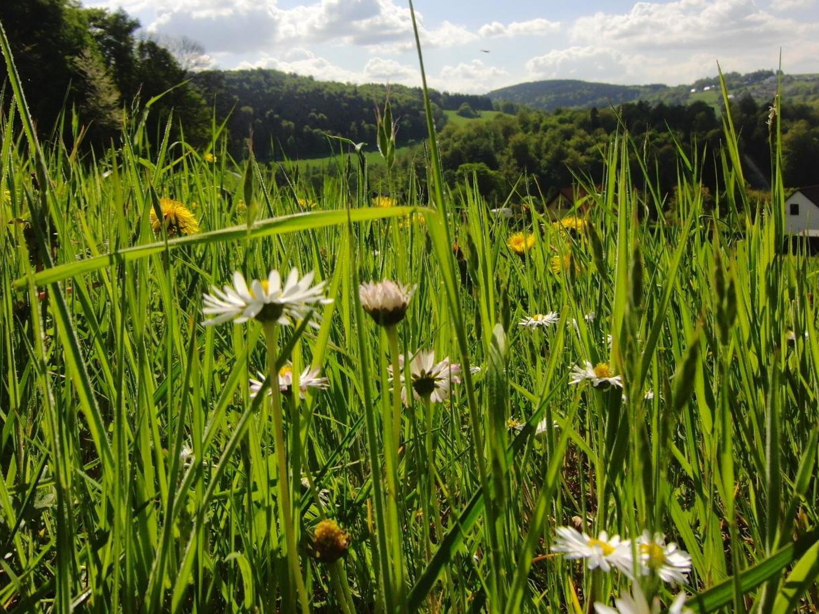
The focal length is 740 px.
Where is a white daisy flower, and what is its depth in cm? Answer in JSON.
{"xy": [263, 299], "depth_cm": 13.5}
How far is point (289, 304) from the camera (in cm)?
13.6
